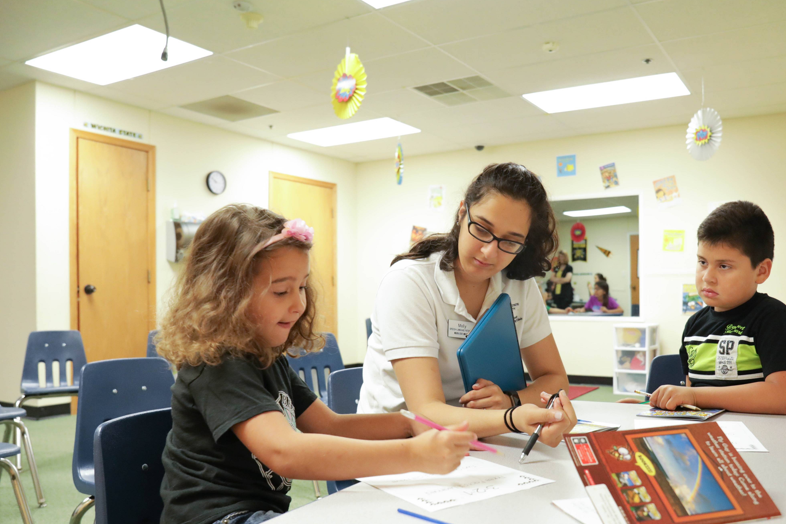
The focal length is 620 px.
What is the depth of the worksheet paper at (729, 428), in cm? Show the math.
Endpoints: (634, 419), (766, 448)
True size ≈ 28.3 cm
Size in pixels = √((766 − 634)² + (448 − 419)²) = 135 px
Depth = focal length × true size / size in pixels = 620 × 28.3 / 135 = 130.0 cm
